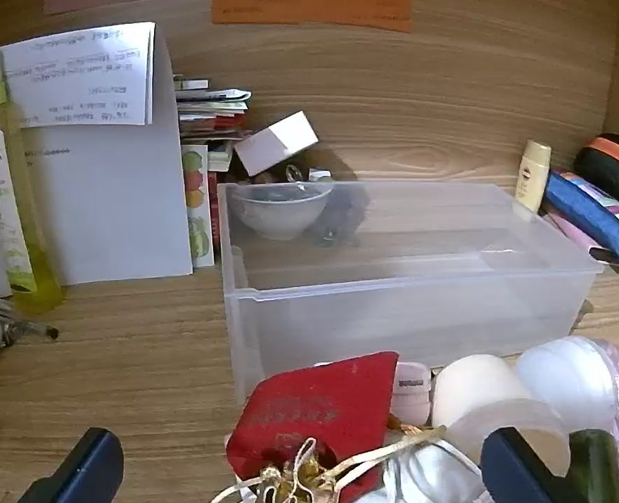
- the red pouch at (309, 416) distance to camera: 16 cm
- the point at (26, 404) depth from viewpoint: 22 cm
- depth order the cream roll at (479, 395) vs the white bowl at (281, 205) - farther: the white bowl
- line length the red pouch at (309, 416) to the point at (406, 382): 5 cm
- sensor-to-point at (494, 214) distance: 39 cm
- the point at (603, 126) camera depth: 50 cm
